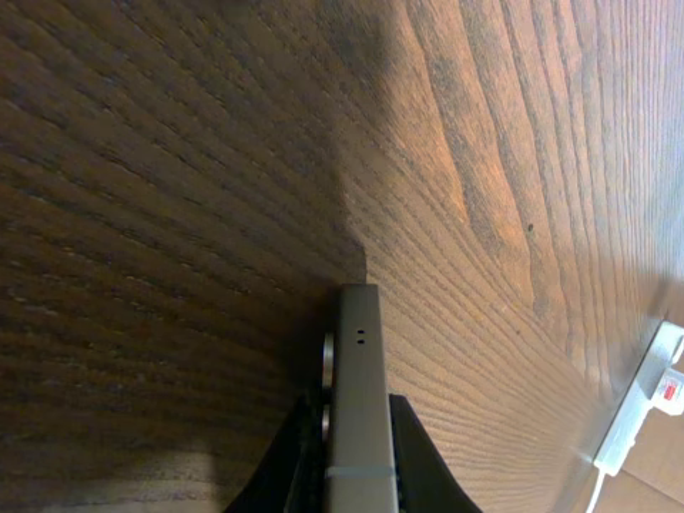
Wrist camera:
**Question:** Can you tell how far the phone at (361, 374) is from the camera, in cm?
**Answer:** 8.1

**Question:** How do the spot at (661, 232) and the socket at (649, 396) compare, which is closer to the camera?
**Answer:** spot at (661, 232)

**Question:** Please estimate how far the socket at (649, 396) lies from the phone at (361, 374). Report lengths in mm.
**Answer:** 632

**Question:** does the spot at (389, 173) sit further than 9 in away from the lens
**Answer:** no

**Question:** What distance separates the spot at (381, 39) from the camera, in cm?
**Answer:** 8.6

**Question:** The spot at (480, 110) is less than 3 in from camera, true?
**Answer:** no

